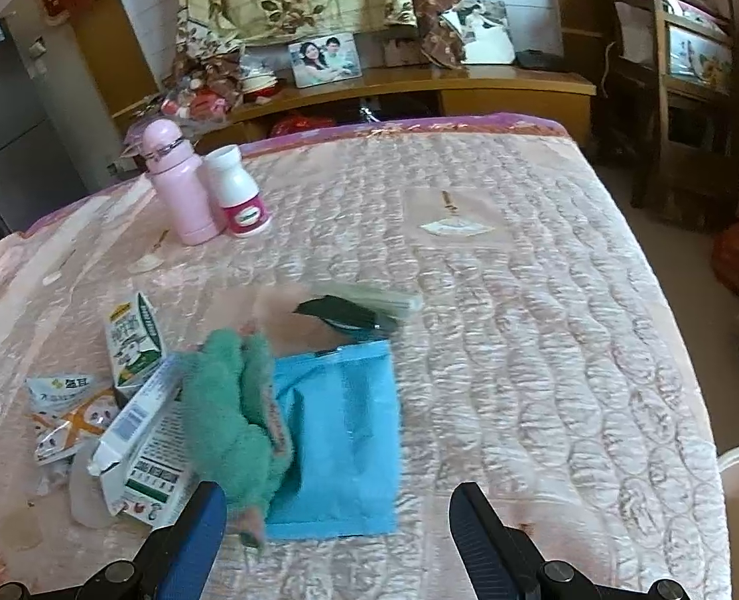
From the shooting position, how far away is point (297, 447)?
210 mm

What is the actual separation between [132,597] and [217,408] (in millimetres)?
154

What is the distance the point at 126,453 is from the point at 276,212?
36.7cm

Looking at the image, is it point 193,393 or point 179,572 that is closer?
point 179,572

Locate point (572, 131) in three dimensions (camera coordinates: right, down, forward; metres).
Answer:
(0.720, -0.634, 1.253)

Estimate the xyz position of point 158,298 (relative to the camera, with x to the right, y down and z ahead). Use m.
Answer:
(-0.230, -0.010, 0.410)

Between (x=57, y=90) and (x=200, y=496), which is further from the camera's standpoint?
(x=57, y=90)

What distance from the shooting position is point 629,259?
337mm

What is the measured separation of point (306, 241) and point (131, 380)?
23.2 cm

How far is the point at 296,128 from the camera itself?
143.8 centimetres

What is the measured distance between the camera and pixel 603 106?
132.7 cm

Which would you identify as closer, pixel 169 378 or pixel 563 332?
pixel 169 378

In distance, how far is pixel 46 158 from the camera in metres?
1.461

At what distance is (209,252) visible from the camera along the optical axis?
46.5 cm

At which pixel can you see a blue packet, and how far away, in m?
(346, 439), 0.216 m

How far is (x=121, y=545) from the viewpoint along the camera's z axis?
0.649 feet

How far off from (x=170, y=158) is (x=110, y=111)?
188.4 cm

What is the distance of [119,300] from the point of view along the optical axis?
1.402 feet

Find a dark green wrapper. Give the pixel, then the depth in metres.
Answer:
(346, 312), 0.245 metres
